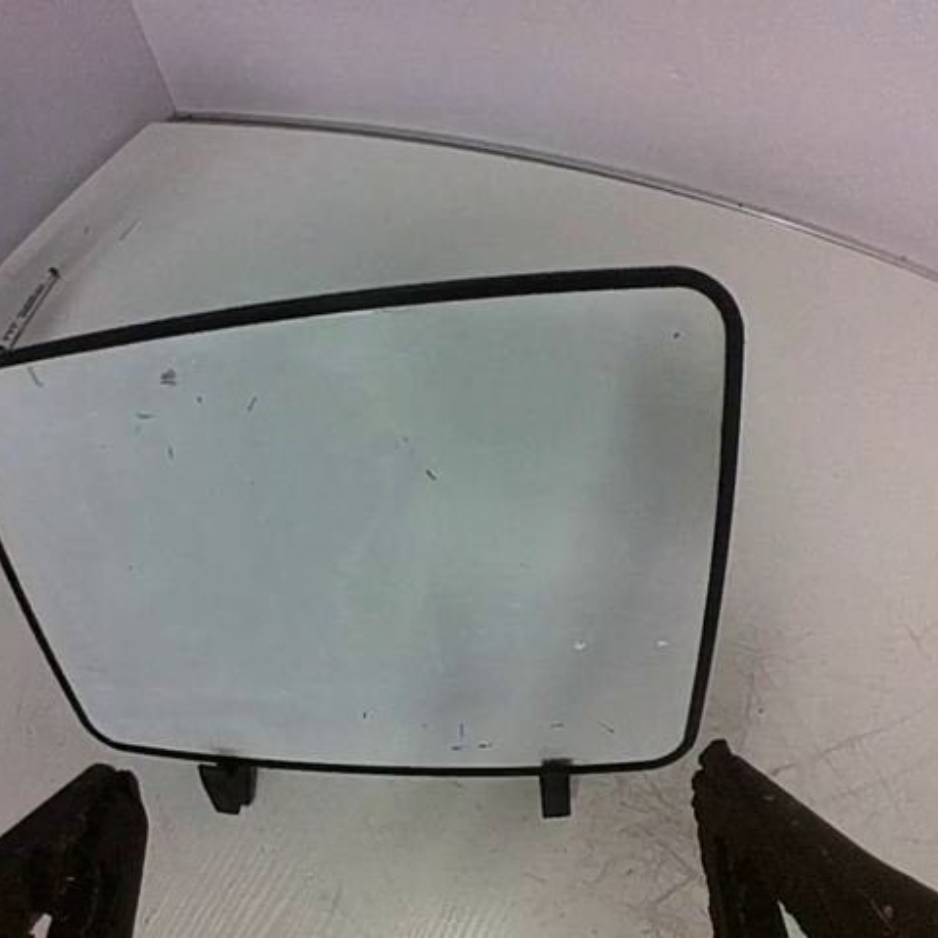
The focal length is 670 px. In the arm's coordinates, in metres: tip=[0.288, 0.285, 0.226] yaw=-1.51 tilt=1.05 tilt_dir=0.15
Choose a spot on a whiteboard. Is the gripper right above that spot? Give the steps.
Whiteboard: pixel (407, 528)
Spot straight below the gripper: (492, 841)
Gap right in the picture ≈ -0.017 m
Gap up in the picture ≈ 0.098 m
Picture right, in the arm's axes = (cos(yaw), sin(yaw)) = (cos(-1.51), sin(-1.51)) = (0.061, -0.998)
Picture up, in the arm's axes = (-sin(yaw), cos(yaw)) = (0.998, 0.061)
Move = gap right × picture right + gap up × picture up = -0.017 × (0.061, -0.998) + 0.098 × (0.998, 0.061) = (0.097, 0.023) m
New position = tip + move = (0.288, 0.285) + (0.097, 0.023) = (0.385, 0.308) m
Length of the move = √(0.097² + 0.023²) = 0.100 m
Lined up (within 0.02 m)? 0.100 ≥ 0.02, so no
